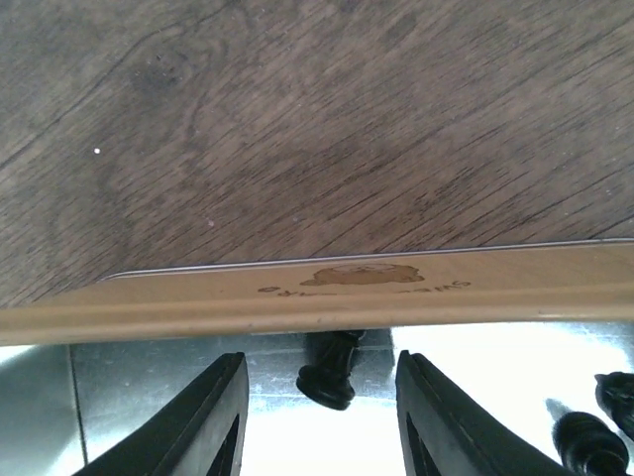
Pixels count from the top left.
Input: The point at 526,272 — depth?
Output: 7.3cm
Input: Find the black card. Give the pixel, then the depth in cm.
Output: not in the image
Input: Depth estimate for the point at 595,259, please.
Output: 8.5cm
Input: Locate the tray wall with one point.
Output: 317,297
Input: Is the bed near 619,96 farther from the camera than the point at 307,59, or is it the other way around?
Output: no bed in view
